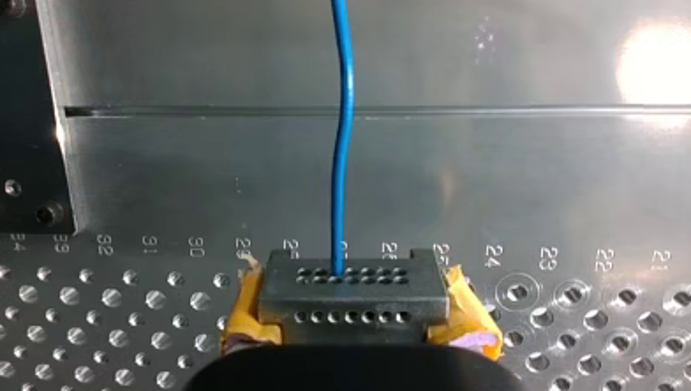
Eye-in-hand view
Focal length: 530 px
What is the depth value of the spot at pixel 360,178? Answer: 20.3 centimeters
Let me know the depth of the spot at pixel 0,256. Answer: 23.2 centimeters
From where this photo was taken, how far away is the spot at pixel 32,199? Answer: 21.7 centimeters
